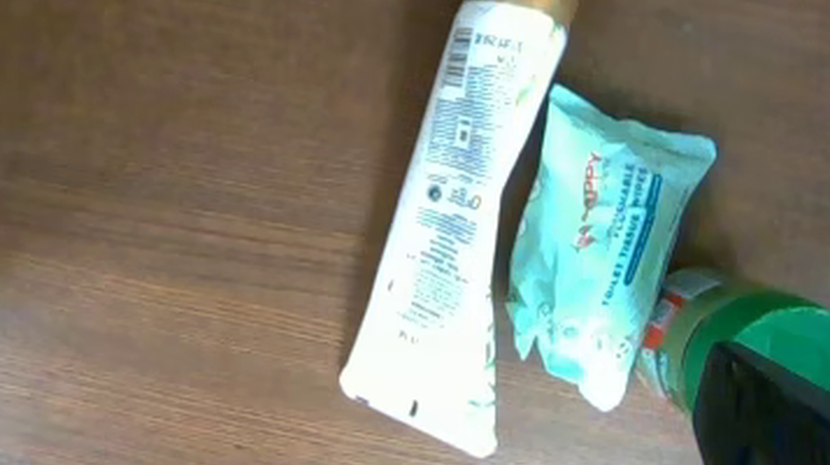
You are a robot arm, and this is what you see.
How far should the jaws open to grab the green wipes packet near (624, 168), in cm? I'd put it at 6.3 cm.
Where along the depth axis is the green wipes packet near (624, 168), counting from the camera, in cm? I'd estimate 32.1 cm.
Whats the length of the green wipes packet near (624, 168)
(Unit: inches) I make the green wipes packet near (624, 168) about 4.5 in.
